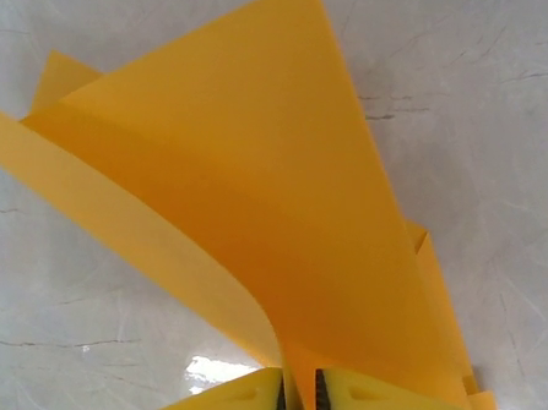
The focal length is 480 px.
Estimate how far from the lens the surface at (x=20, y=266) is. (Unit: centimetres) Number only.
12.1
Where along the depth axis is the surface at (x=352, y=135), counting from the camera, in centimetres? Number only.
10.5
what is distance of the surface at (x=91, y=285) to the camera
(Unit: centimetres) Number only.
12.0
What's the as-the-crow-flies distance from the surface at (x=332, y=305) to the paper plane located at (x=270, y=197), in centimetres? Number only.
2.9
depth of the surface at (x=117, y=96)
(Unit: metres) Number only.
0.107
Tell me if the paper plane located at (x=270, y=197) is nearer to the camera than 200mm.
yes
